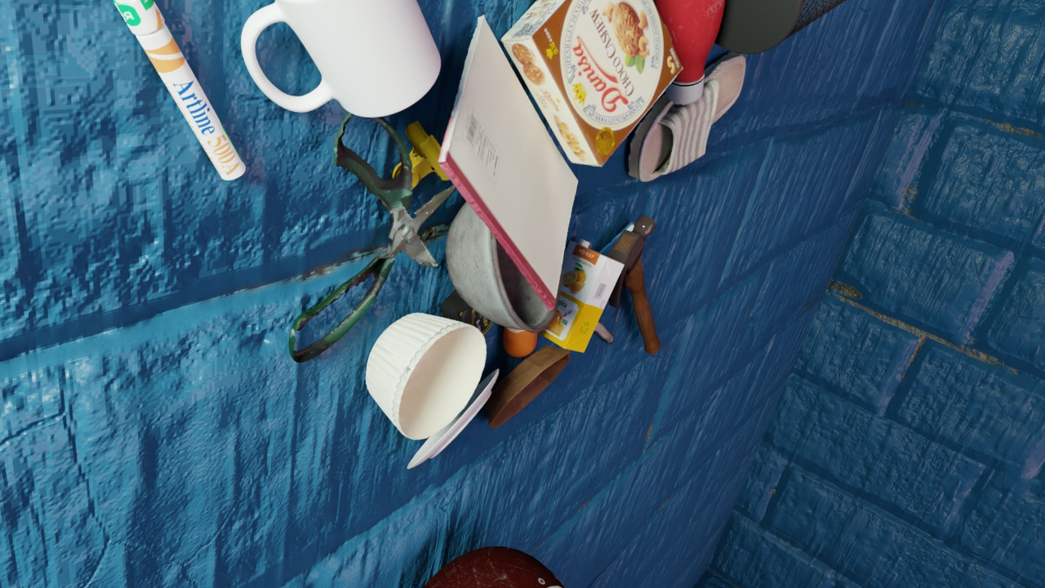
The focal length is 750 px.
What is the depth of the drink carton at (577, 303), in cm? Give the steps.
Endpoints: (597, 252), (555, 344)
True span ≈ 12.0 cm
Apparent span = √((597 − 555)² + (344 − 252)²) = 101 px
Depth = focal length × true span ÷ apparent span = 750 × 12.0 ÷ 101 = 89.1 cm
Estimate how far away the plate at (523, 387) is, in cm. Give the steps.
Endpoints: (488, 423), (568, 351)
True span ≈ 12.6 cm
Apparent span = √((568 − 488)² + (423 − 351)²) = 108 px
Depth = focal length × true span ÷ apparent span = 750 × 12.6 ÷ 108 = 87.5 cm
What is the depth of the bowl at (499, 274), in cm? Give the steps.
Endpoints: (454, 217), (545, 329)
True span ≈ 13.1 cm
Apparent span = √((545 − 454)² + (329 − 217)²) = 144 px
Depth = focal length × true span ÷ apparent span = 750 × 13.1 ÷ 144 = 68.2 cm
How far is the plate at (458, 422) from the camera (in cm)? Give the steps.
Endpoints: (499, 372), (408, 469)
True span ≈ 13.5 cm
Apparent span = √((499 − 408)² + (469 − 372)²) = 133 px
Depth = focal length × true span ÷ apparent span = 750 × 13.5 ÷ 133 = 76.1 cm
